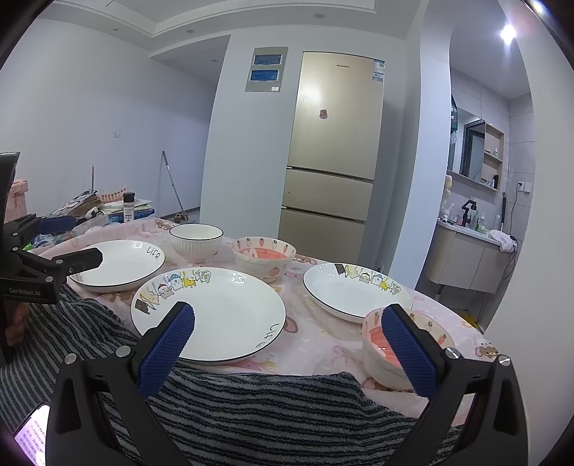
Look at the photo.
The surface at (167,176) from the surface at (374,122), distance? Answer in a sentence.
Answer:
The straight-line distance between the surface at (167,176) and the surface at (374,122) is 2.96 meters.
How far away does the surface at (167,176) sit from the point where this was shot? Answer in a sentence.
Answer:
From where the picture was taken, the surface at (167,176) is about 2.94 meters away.
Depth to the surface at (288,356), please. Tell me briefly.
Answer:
The surface at (288,356) is at a depth of 0.23 meters.
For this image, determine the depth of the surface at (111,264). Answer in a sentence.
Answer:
The distance from the camera to the surface at (111,264) is 0.33 meters.
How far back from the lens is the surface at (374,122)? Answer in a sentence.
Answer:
The surface at (374,122) appears at a camera distance of 1.11 meters.
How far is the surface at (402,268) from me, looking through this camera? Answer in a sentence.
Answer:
Measured from the camera, the surface at (402,268) is 1.34 meters away.
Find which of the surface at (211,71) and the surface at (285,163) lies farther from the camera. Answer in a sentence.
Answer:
Seen from the camera, of the surface at (211,71) and the surface at (285,163) the further one is the surface at (211,71).
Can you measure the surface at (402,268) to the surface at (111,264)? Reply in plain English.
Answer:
Straight-line distance, the surface at (402,268) to the surface at (111,264): 1.52 meters.
